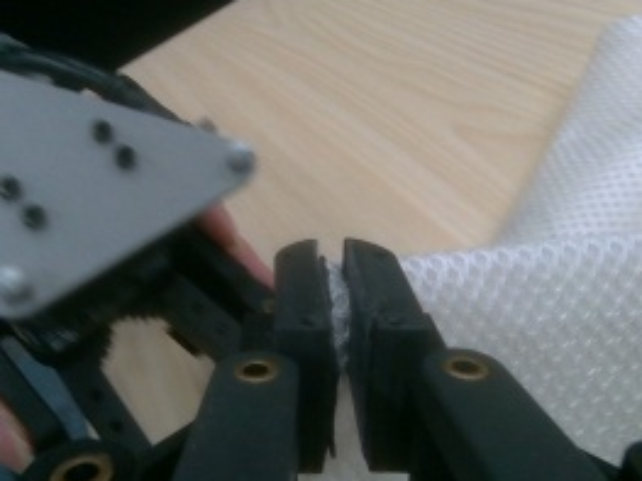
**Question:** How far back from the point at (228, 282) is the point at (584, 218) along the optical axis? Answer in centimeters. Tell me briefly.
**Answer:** Around 6.6 centimetres deeper.

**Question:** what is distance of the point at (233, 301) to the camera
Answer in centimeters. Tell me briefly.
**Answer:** Maybe 17.4 centimetres.

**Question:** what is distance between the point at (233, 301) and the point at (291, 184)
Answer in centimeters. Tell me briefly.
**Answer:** It's about 13.5 centimetres.

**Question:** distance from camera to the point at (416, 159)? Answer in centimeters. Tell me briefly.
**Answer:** Maybe 28.8 centimetres.

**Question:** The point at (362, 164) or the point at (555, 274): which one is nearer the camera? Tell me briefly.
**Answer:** The point at (555, 274) is closer.

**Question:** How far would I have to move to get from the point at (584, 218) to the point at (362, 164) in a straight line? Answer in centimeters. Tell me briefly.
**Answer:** Close to 11.3 centimetres.

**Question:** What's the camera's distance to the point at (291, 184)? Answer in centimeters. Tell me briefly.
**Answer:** The point at (291, 184) sits about 29.9 centimetres away.

